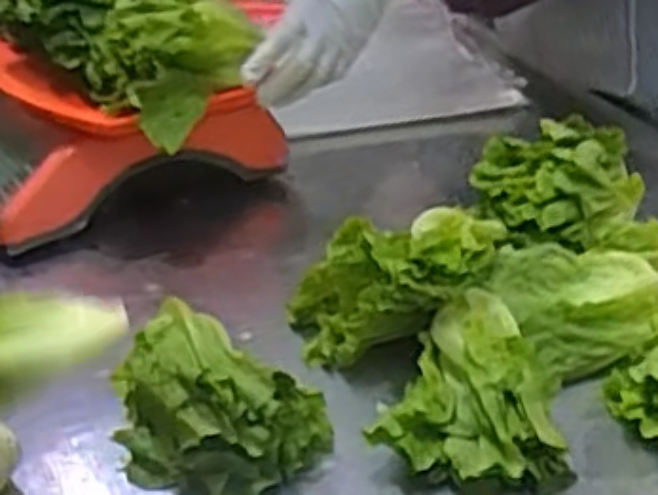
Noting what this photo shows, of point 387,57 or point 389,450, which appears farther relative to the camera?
point 387,57

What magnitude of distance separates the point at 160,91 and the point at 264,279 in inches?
7.40

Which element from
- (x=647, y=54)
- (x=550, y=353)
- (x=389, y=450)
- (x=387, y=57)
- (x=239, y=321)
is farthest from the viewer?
(x=387, y=57)

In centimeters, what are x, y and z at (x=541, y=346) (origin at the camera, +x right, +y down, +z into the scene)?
(16.4, 7.6, 84.6)

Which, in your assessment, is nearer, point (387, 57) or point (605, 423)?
point (605, 423)

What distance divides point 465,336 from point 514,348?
0.131 ft

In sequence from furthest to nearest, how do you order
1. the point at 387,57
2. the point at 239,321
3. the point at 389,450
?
the point at 387,57 → the point at 239,321 → the point at 389,450

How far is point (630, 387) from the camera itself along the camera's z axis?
80.2 centimetres

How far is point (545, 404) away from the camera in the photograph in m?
0.760

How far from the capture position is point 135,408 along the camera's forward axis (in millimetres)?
790

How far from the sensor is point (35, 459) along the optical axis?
763 millimetres

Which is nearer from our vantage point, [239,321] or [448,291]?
[448,291]

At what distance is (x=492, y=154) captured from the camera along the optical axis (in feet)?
3.262

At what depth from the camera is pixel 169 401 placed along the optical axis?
0.740 m

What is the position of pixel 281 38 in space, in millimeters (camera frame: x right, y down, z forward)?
(-40, -173, 958)

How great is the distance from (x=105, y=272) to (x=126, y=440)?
0.767 ft

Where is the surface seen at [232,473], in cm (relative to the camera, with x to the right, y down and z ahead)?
(-6.6, 15.3, 73.9)

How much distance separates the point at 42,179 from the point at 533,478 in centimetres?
50.0

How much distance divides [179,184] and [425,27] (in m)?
0.551

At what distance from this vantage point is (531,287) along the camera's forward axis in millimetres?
883

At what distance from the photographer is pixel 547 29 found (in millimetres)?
1260

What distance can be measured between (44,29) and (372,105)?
44.5 cm

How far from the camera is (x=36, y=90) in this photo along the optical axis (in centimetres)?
103.4
